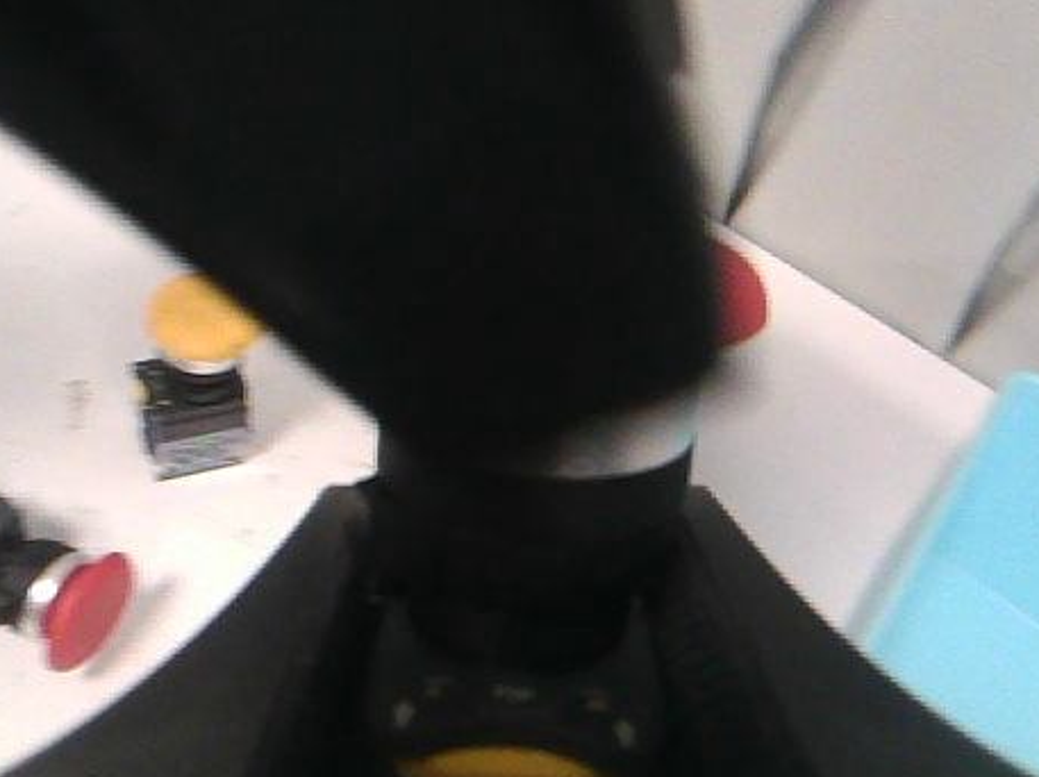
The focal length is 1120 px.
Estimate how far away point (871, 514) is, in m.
0.493
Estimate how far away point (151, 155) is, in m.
0.062
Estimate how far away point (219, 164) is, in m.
0.063
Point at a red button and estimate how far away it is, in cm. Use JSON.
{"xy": [89, 605], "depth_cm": 34.4}
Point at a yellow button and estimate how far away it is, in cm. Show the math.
Pixel: (194, 321)
Endpoints: (157, 289), (234, 356)
Apparent size = sqrt((234 - 157)^2 + (356 - 289)^2) = 102 px
True size ≈ 3.5 cm
Depth = focal length * true size / apparent size = 1120 * 3.5 / 102 = 38.4 cm
